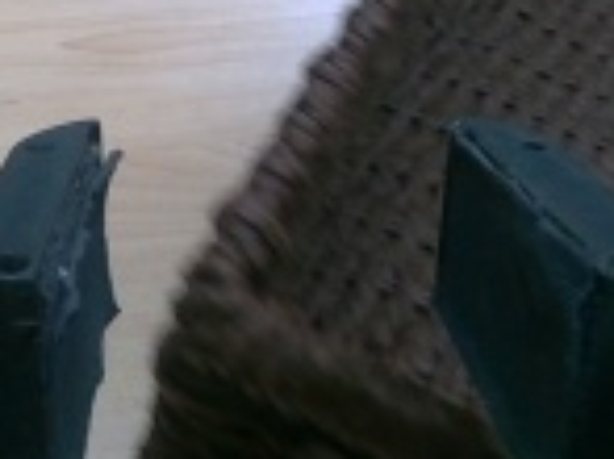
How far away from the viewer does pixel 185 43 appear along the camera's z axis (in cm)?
32.3

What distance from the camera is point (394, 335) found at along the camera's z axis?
0.251m

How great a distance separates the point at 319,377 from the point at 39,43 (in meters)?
0.215

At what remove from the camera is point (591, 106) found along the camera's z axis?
0.322m

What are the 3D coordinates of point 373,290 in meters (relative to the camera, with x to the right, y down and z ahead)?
(0.017, 0.016, 0.258)

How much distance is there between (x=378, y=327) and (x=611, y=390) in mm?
173

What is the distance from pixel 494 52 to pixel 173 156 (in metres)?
0.122

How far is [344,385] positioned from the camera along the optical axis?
0.128 meters

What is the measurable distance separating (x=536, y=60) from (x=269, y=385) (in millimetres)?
228

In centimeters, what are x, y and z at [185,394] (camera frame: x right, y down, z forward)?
(-2.0, 2.6, 14.5)

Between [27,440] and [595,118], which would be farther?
[595,118]

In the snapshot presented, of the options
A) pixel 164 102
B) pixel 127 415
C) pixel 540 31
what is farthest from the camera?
pixel 540 31

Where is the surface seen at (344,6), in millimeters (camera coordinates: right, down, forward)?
(14, -89, 358)

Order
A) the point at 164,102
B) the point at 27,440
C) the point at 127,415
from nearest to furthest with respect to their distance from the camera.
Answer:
the point at 27,440 < the point at 127,415 < the point at 164,102

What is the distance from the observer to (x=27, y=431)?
7.5 cm

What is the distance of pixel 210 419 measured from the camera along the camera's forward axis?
0.147 m

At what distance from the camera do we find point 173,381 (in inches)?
5.70

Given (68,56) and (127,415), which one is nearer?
(127,415)

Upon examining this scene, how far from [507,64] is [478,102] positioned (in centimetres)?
2.4

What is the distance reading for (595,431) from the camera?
0.081 meters

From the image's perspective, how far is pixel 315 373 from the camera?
0.134 meters
